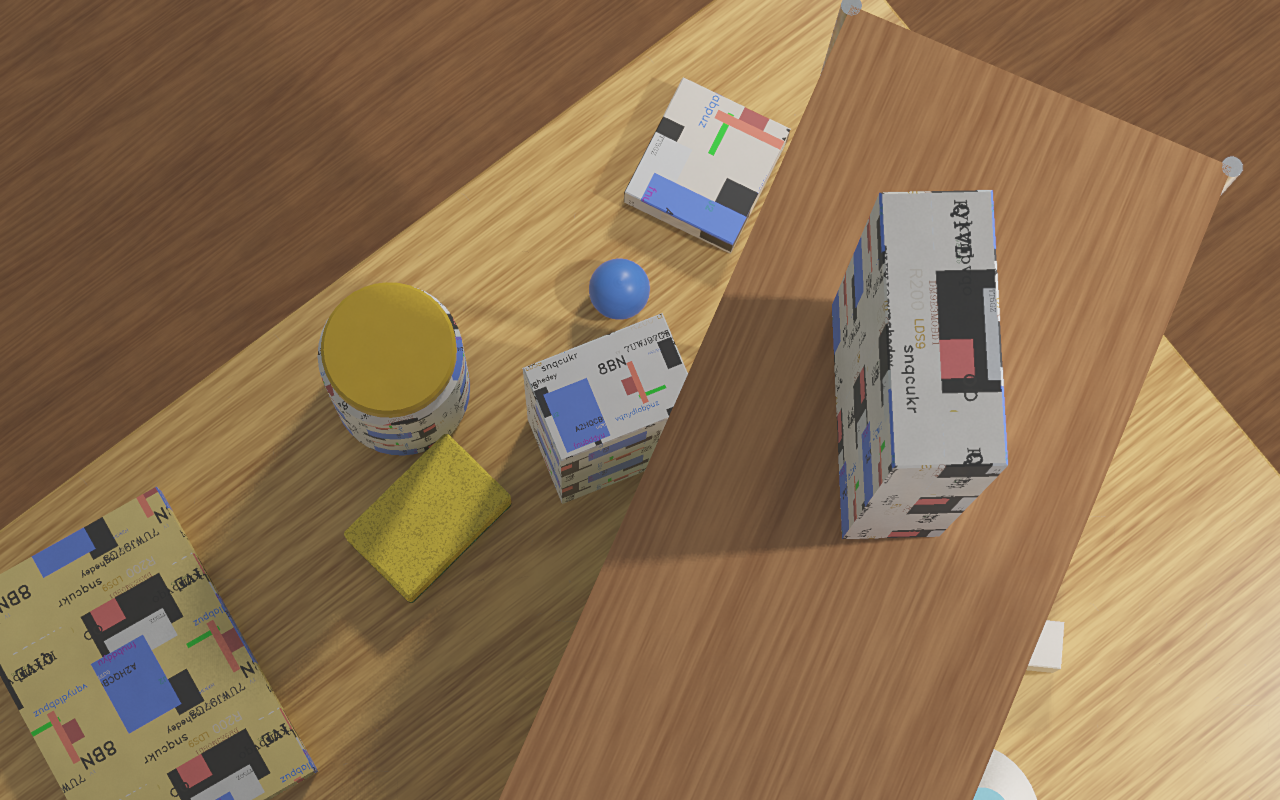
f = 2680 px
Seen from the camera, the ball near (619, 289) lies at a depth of 1.72 metres.
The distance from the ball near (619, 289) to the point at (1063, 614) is 0.35 metres.
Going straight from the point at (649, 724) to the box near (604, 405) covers 0.58 metres.
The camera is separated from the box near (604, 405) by 1.58 metres.
